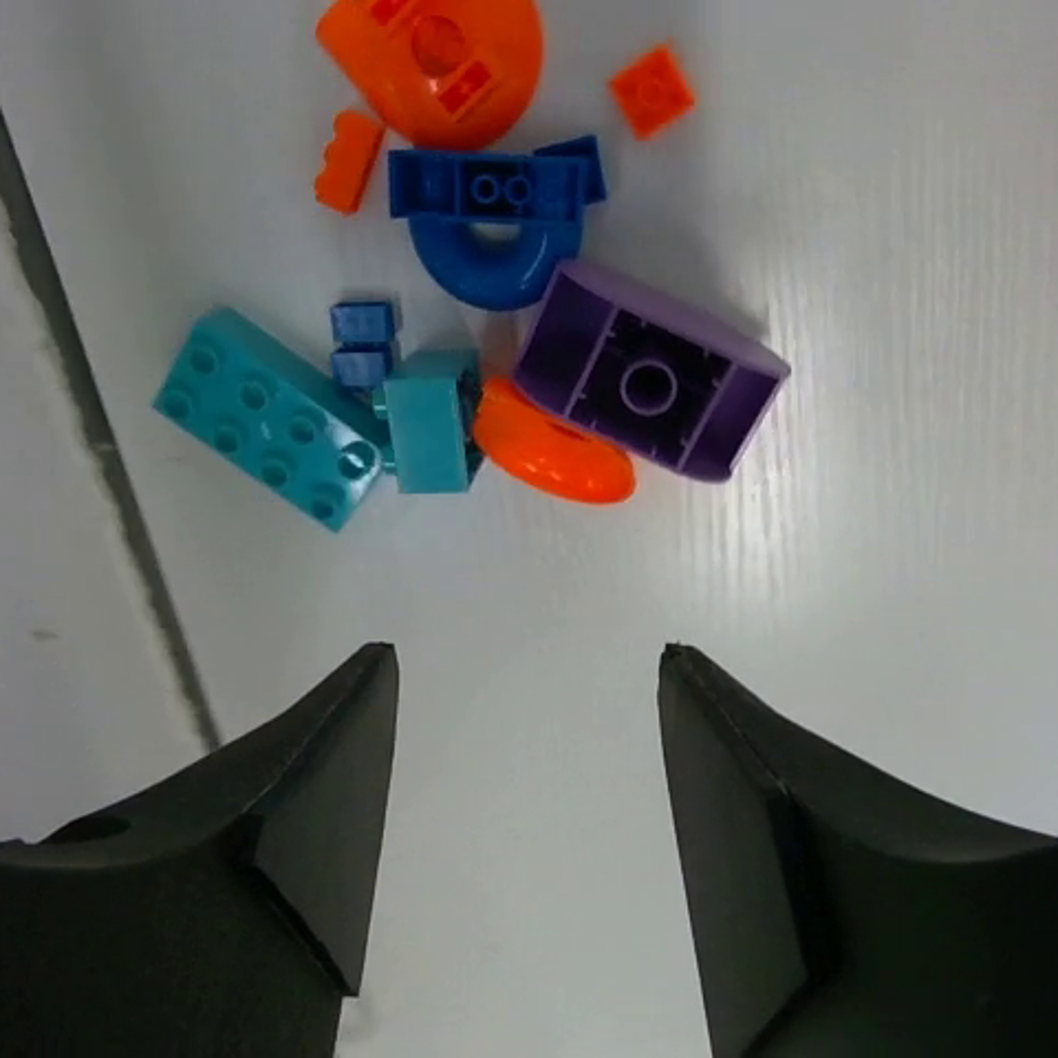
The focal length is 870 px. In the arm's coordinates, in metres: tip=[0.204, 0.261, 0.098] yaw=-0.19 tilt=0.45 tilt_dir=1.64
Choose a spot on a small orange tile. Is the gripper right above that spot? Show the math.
Small orange tile: pixel (651, 93)
Where the gripper would land: (572, 467)
Offset right in the picture ~ 0.017 m
Offset up in the picture ~ 0.094 m
Picture right, in the arm's axes = (cos(yaw), sin(yaw)) = (cos(-0.19), sin(-0.19)) = (0.982, -0.189)
Picture up, in the arm's axes = (-sin(yaw), cos(yaw)) = (0.189, 0.982)
Move = offset right * picture right + offset up * picture up = 0.017 * (0.982, -0.189) + 0.094 * (0.189, 0.982) = (0.034, 0.089) m
Goal = tip + move = (0.204, 0.261) + (0.034, 0.089) = (0.238, 0.350) m
Length of the move = sqrt(0.034**2 + 0.089**2) = 0.095 m
Lined up (within 0.02 m)? 0.095 >= 0.02, so no
